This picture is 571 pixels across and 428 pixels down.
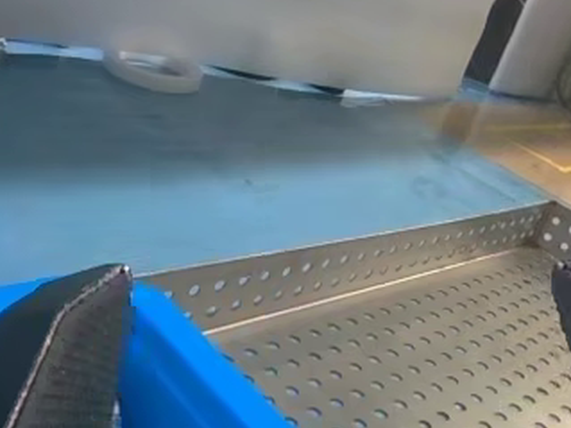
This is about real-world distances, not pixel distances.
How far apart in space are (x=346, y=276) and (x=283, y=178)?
147mm

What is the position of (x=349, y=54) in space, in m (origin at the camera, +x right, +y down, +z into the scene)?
(0.074, -0.178, 0.784)

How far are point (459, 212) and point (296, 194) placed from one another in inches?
5.99

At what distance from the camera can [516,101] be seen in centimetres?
107.4

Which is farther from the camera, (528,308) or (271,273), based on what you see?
(528,308)

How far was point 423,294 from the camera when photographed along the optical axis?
0.420 m

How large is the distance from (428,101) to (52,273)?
67.3cm

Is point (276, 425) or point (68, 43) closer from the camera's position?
point (276, 425)

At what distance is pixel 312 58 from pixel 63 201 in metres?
0.432

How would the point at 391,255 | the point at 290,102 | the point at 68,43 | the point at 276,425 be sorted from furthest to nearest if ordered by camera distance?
the point at 290,102, the point at 68,43, the point at 391,255, the point at 276,425

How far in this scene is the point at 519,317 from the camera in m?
0.430

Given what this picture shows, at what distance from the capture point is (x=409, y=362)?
0.347m

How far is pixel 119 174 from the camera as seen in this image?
43.8cm

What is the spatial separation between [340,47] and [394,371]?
1.659 ft

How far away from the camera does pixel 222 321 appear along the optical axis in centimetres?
32.6

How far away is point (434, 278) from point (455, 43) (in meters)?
0.515

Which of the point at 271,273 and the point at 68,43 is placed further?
the point at 68,43

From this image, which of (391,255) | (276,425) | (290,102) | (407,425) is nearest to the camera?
(276,425)

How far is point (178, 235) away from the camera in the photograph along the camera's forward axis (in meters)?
0.391

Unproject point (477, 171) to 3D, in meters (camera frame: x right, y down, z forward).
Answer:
(0.190, -0.042, 0.693)

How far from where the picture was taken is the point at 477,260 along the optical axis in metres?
0.494

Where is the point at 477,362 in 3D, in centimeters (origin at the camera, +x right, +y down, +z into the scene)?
(10.1, 7.8, 36.8)

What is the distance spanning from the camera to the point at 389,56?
0.820m
